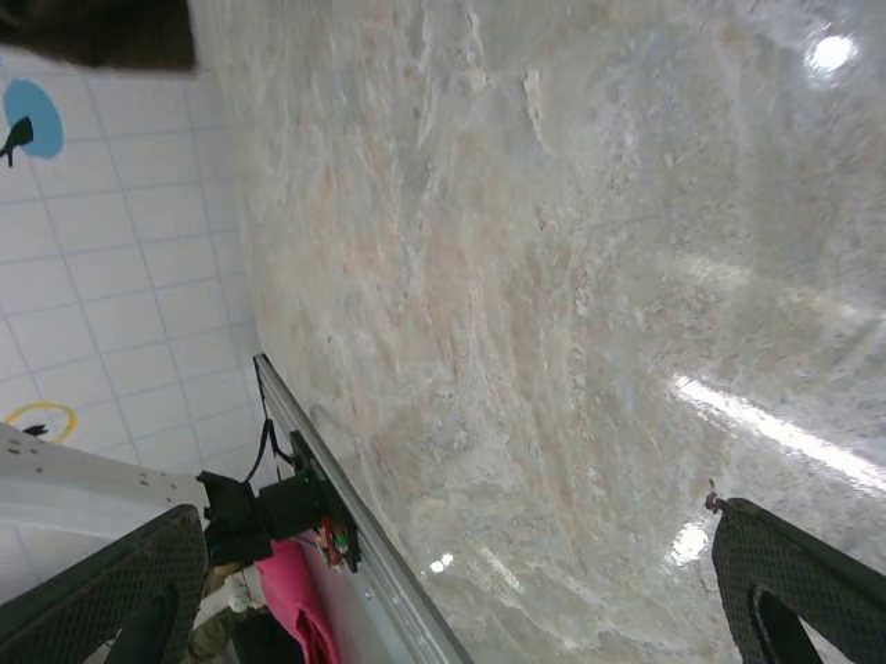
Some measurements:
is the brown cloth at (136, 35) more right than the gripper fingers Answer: No
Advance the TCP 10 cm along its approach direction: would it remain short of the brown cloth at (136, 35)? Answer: Yes
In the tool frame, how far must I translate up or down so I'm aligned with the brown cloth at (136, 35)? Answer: 8.7 cm up
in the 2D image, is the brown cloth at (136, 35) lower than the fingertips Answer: No
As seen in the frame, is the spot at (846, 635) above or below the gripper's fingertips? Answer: Below
